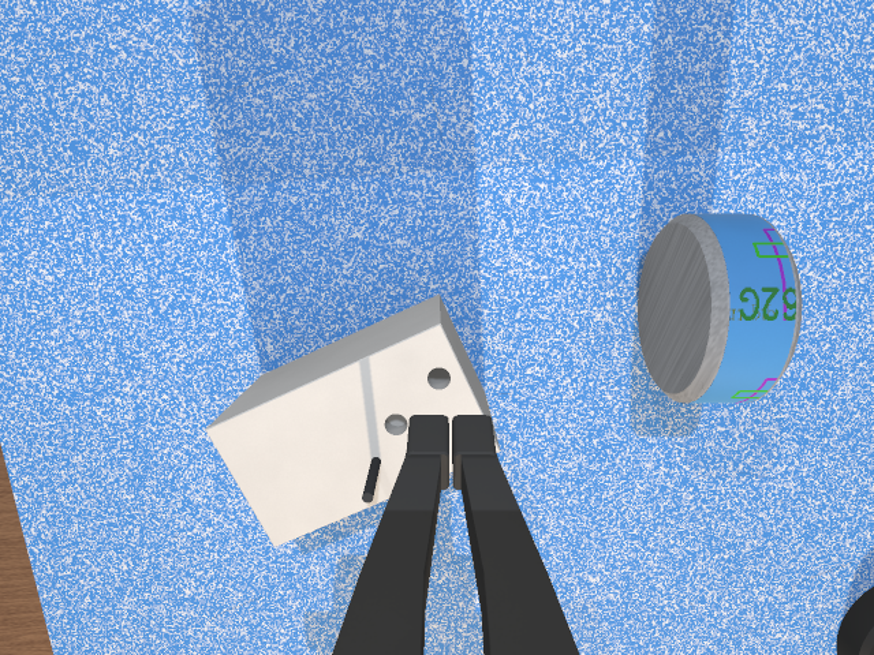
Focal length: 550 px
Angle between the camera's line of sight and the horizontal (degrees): 78
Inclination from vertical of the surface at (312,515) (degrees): 90
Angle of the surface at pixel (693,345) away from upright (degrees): 0
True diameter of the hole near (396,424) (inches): 0.4
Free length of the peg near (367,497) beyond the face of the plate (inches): 1.2
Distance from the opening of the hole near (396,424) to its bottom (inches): 0.4
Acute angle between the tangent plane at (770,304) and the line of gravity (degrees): 79
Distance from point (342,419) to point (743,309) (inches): 6.4
